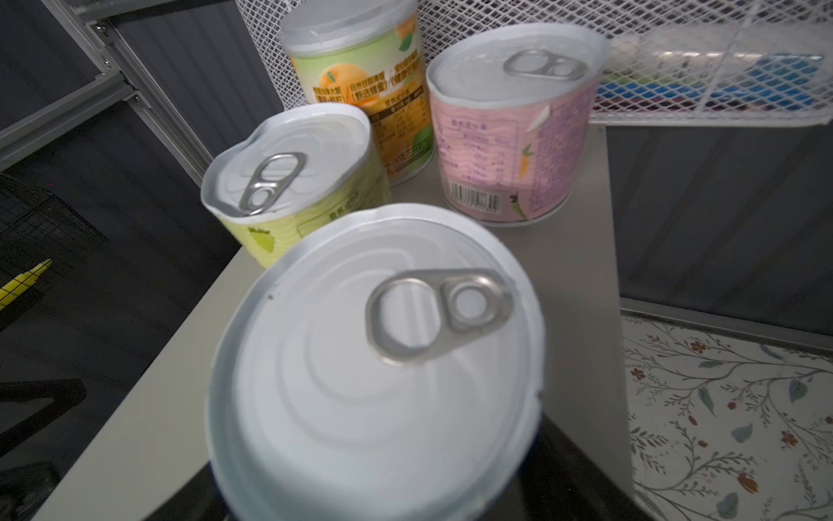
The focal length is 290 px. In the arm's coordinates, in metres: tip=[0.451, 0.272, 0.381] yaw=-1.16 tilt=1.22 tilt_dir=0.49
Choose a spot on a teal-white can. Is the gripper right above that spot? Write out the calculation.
Teal-white can: at (373, 361)
Spot straight below the gripper: (398, 420)
Error right in the image ≈ 0.003 m
Error up in the image ≈ 0.002 m
Image right, in the arm's axes = (cos(yaw), sin(yaw)) = (cos(-1.16), sin(-1.16)) = (0.399, -0.917)
Image up, in the arm's axes = (-sin(yaw), cos(yaw)) = (0.917, 0.399)
Move = error right · image right + error up · image up = 0.003 · (0.399, -0.917) + 0.002 · (0.917, 0.399) = (0.003, -0.002) m
Goal = tip + move = (0.451, 0.272) + (0.003, -0.002) = (0.454, 0.270) m
Length of the move = √(0.003² + (-0.002)²) = 0.004 m
Lined up (within 0.02 m)? 0.004 < 0.02, so yes
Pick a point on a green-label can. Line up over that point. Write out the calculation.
Green-label can: at (288, 180)
Spot straight below the gripper: (398, 420)
Error right in the image ≈ -0.034 m
Error up in the image ≈ 0.072 m
Image right, in the arm's axes = (cos(yaw), sin(yaw)) = (cos(-1.16), sin(-1.16)) = (0.399, -0.917)
Image up, in the arm's axes = (-sin(yaw), cos(yaw)) = (0.917, 0.399)
Move = error right · image right + error up · image up = -0.034 · (0.399, -0.917) + 0.072 · (0.917, 0.399) = (0.052, 0.060) m
Goal = tip + move = (0.451, 0.272) + (0.052, 0.060) = (0.503, 0.332) m
Length of the move = √(0.052² + 0.060²) = 0.079 m
Already lined up (within 0.02 m)? 0.079 ≥ 0.02, so no
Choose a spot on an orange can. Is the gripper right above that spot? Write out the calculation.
Orange can: at (360, 86)
Spot straight below the gripper: (398, 420)
Error right in the image ≈ -0.009 m
Error up in the image ≈ 0.135 m
Image right, in the arm's axes = (cos(yaw), sin(yaw)) = (cos(-1.16), sin(-1.16)) = (0.399, -0.917)
Image up, in the arm's axes = (-sin(yaw), cos(yaw)) = (0.917, 0.399)
Move = error right · image right + error up · image up = -0.009 · (0.399, -0.917) + 0.135 · (0.917, 0.399) = (0.120, 0.062) m
Goal = tip + move = (0.451, 0.272) + (0.120, 0.062) = (0.571, 0.334) m
Length of the move = √(0.120² + 0.062²) = 0.135 m
Lined up (within 0.02 m)? 0.135 ≥ 0.02, so no
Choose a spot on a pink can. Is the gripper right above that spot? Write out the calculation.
Pink can: at (509, 149)
Spot straight below the gripper: (398, 420)
Error right in the image ≈ 0.055 m
Error up in the image ≈ 0.086 m
Image right, in the arm's axes = (cos(yaw), sin(yaw)) = (cos(-1.16), sin(-1.16)) = (0.399, -0.917)
Image up, in the arm's axes = (-sin(yaw), cos(yaw)) = (0.917, 0.399)
Move = error right · image right + error up · image up = 0.055 · (0.399, -0.917) + 0.086 · (0.917, 0.399) = (0.101, -0.016) m
Goal = tip + move = (0.451, 0.272) + (0.101, -0.016) = (0.552, 0.256) m
Length of the move = √(0.101² + (-0.016)²) = 0.102 m
Lined up (within 0.02 m)? 0.102 ≥ 0.02, so no
